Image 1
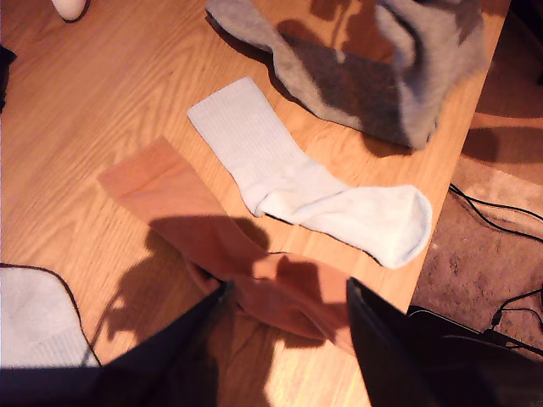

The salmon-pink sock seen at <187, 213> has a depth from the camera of 301 mm.
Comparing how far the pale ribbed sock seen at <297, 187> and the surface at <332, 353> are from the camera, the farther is the pale ribbed sock seen at <297, 187>.
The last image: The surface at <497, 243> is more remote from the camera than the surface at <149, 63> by 707 mm.
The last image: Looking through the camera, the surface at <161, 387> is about 75 mm away.
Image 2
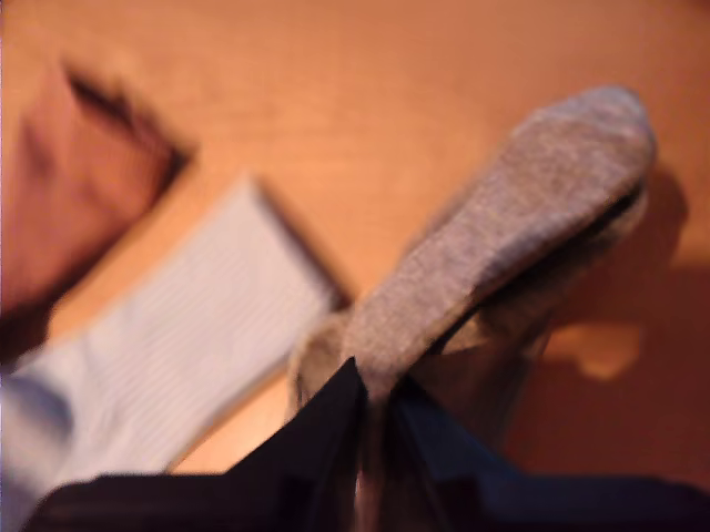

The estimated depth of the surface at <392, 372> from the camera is 95 mm.
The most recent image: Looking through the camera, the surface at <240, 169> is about 224 mm away.
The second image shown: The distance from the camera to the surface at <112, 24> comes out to 259 mm.
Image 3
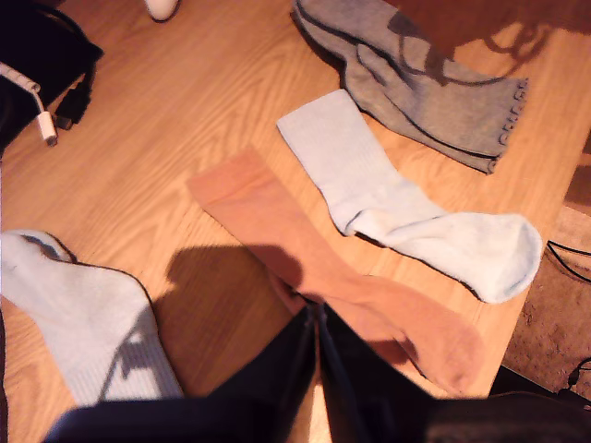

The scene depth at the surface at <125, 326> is 301 mm.
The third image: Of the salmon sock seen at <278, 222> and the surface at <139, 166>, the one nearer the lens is the salmon sock seen at <278, 222>.
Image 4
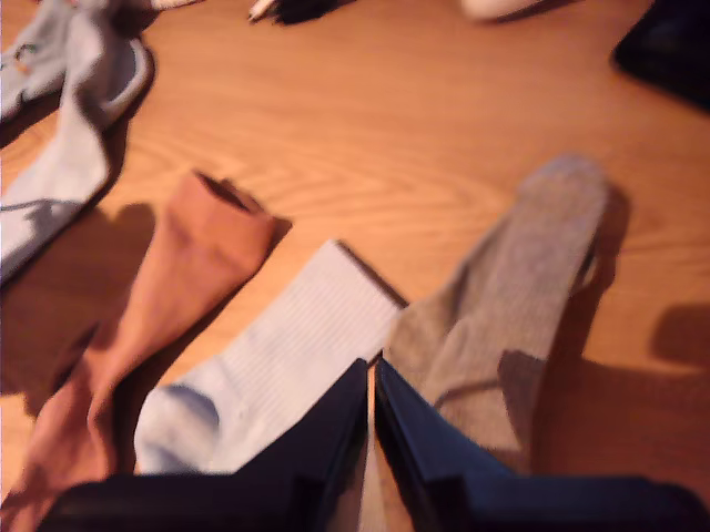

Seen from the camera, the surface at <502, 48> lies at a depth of 316 mm.
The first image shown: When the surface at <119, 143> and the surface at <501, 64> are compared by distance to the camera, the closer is the surface at <119, 143>.
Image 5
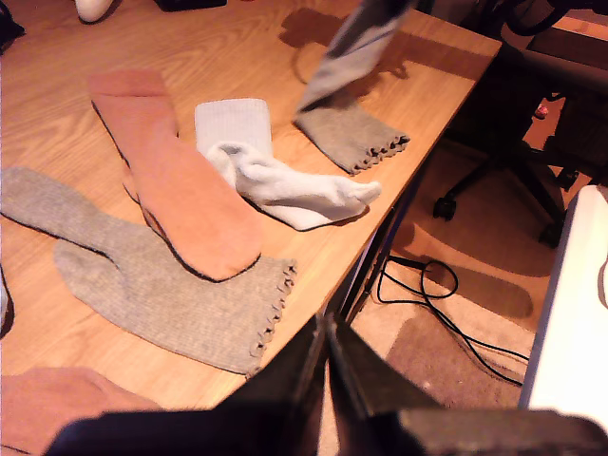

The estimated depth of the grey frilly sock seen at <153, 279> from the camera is 290 mm.
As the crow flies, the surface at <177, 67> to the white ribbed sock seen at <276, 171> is 223 mm.
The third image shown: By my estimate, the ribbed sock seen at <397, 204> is 342 mm from the camera.
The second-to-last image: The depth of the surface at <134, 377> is 305 mm.
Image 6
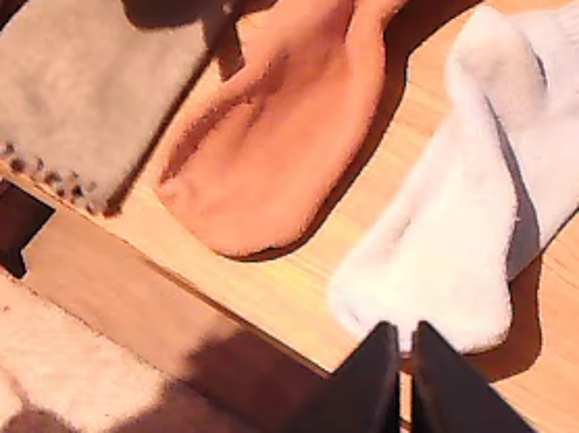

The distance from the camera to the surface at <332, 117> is 348 mm.
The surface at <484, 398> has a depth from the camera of 104 mm.
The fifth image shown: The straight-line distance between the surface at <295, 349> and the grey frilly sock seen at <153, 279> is 212 mm.
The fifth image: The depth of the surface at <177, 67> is 468 mm.
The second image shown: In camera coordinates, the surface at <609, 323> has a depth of 179 mm.
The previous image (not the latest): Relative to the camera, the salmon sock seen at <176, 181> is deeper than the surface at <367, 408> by 247 mm.
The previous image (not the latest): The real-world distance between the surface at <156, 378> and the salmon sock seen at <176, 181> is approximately 144 mm.
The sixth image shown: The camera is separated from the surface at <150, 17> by 391 mm.
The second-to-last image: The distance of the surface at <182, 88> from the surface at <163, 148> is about 135 mm.
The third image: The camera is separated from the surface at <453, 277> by 316 mm.
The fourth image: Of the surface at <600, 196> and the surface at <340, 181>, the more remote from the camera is the surface at <340, 181>.
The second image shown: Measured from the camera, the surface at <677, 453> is 166 mm away.
